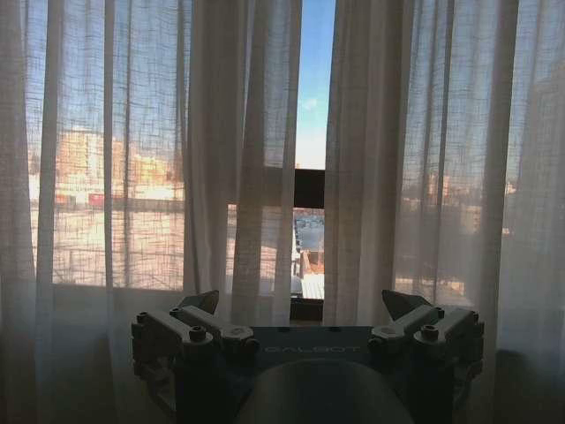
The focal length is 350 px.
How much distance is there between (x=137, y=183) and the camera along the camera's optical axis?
3.286 feet

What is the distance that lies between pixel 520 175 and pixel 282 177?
0.74 meters

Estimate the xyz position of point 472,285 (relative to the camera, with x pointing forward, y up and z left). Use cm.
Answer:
(105.8, -21.2, -57.9)

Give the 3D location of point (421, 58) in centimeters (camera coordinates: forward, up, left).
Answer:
(99.2, 45.4, -39.6)

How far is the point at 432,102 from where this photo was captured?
1004mm

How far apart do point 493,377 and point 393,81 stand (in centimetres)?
93.2

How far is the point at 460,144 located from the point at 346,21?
0.48 m

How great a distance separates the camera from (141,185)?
1.00 meters

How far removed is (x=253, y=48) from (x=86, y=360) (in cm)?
104.6

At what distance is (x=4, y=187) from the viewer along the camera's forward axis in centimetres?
100.0

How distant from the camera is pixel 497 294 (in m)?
1.07

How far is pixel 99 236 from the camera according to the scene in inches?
40.67

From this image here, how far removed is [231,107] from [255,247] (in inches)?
15.03

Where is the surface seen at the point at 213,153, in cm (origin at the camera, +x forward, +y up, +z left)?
(90.0, 16.4, 18.2)

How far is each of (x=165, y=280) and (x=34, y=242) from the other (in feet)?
1.56

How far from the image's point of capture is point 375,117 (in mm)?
981

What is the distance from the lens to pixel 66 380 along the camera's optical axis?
3.449 feet

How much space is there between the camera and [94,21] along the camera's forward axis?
0.98 m
